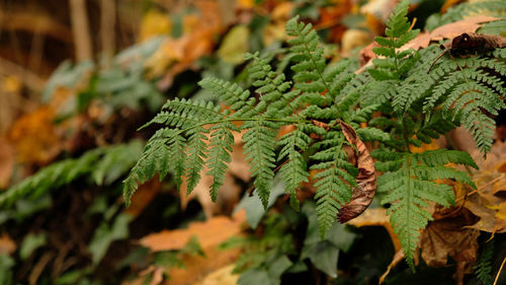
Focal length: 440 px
<question>Can I get the width of the fern at (265, 125)?</question>
<answer>5.1 inches.</answer>
<question>What is the distance between the camera and the fallen leaf at (429, 38)?</question>
<answer>13.8 inches.</answer>
